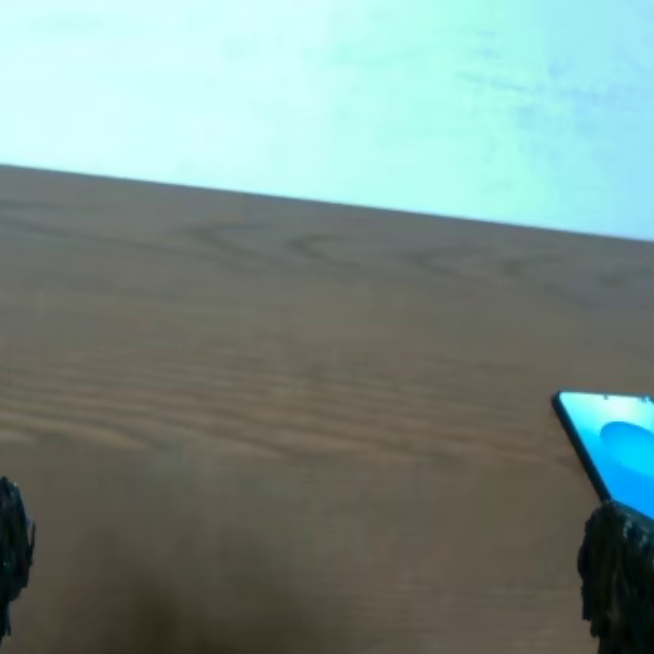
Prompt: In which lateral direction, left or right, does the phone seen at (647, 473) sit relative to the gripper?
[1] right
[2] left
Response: 1

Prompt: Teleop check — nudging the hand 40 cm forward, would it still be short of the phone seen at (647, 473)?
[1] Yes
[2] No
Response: 2

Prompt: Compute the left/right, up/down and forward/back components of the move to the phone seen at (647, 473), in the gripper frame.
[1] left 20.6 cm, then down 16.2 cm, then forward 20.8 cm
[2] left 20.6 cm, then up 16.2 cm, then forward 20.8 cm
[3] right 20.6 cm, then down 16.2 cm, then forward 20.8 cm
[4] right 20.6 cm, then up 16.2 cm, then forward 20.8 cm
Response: 3

